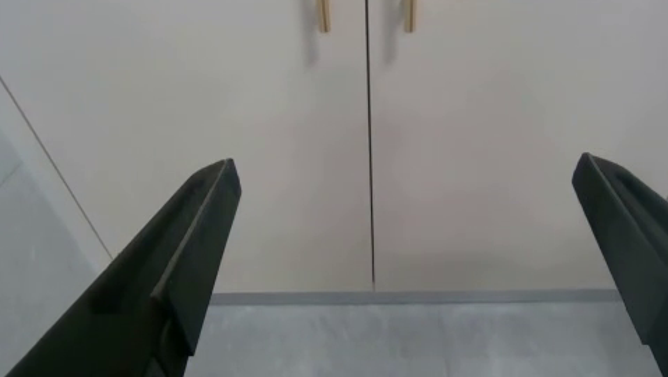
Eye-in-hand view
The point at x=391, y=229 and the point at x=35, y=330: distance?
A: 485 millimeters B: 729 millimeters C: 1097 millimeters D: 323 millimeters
A
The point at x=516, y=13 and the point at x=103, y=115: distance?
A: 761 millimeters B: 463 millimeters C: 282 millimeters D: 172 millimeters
B
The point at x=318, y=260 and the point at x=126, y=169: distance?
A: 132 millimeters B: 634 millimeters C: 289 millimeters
C
